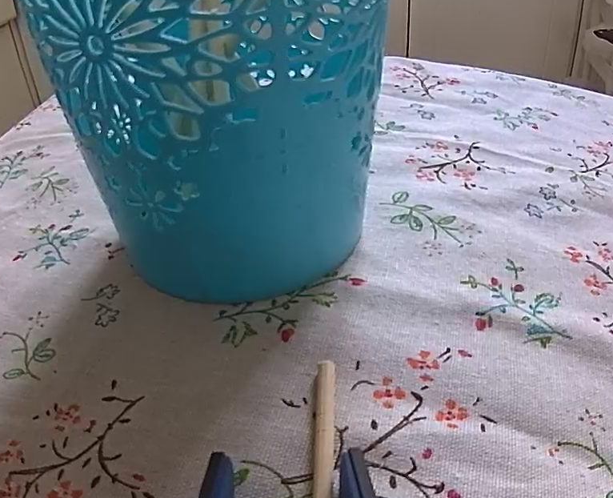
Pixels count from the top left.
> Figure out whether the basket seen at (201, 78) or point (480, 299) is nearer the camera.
the basket seen at (201, 78)
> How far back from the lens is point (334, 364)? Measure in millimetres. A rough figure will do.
146 mm
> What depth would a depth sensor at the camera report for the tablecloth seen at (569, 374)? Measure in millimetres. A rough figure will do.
140 mm
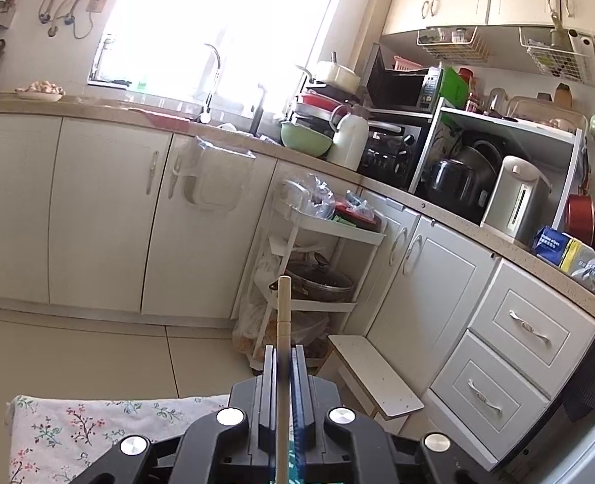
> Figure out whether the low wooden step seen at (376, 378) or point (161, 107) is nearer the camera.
the low wooden step seen at (376, 378)
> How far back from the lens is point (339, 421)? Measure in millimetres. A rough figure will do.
71 mm
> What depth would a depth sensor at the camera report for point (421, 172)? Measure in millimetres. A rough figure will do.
1177 mm
